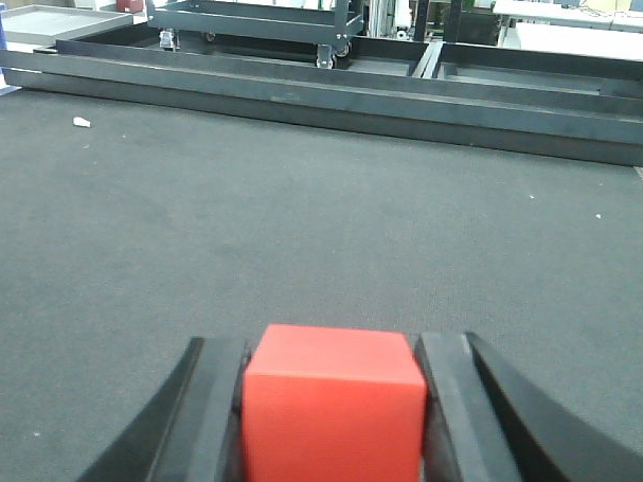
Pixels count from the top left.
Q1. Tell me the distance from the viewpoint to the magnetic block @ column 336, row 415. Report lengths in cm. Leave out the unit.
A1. 9

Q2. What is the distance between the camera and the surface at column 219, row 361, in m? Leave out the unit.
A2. 0.10

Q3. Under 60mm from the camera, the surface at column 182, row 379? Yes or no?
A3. no

